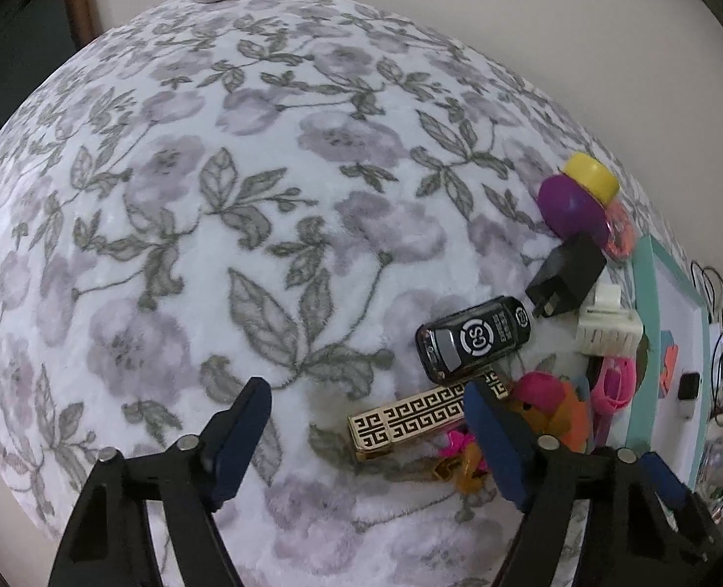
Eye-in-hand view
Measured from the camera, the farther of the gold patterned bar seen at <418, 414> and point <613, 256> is point <613, 256>.
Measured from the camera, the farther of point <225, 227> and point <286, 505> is point <225, 227>.
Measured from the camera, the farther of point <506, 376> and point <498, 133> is point <498, 133>.
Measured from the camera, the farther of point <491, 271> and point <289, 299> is point <491, 271>.
